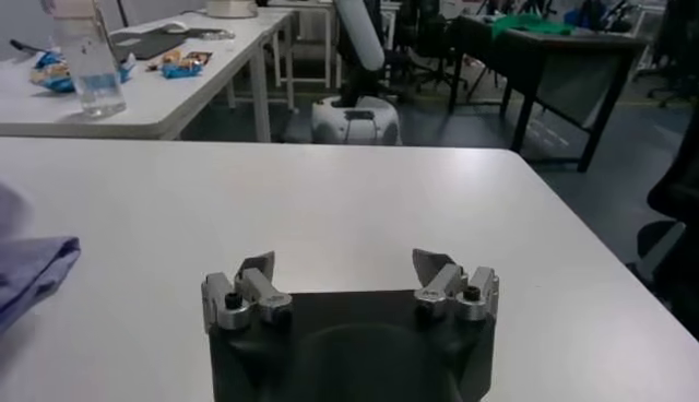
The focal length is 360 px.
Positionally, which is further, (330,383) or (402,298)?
(402,298)

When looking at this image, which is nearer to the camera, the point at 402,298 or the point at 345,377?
the point at 345,377

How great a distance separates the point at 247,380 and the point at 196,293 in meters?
0.250

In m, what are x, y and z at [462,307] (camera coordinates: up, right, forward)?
(-0.048, 0.050, 0.162)

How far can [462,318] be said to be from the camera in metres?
0.162

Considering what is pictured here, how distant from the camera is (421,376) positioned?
0.127 meters

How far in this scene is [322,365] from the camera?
0.130 metres

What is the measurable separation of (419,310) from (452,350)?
0.084ft

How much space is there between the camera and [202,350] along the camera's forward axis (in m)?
0.297

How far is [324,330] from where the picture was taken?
148mm

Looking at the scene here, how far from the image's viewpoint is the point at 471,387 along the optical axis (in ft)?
0.503

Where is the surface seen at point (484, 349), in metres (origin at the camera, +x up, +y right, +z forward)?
(-0.065, 0.058, 0.157)

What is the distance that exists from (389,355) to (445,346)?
0.080ft

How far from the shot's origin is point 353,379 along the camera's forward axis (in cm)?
12.4

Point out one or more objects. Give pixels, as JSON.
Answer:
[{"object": "T-shirt", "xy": [27, 273]}]

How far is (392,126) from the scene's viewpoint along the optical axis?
7.792 feet
